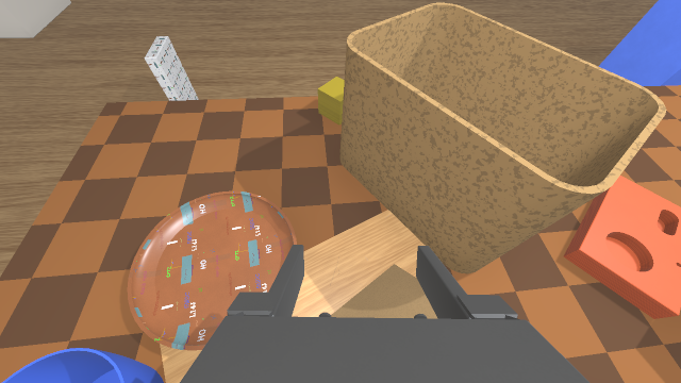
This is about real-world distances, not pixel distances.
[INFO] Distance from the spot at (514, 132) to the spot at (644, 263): 17.9 cm
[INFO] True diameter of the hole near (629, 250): 4.2 cm
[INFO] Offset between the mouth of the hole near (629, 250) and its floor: 1.3 cm
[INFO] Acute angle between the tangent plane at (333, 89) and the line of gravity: 89 degrees
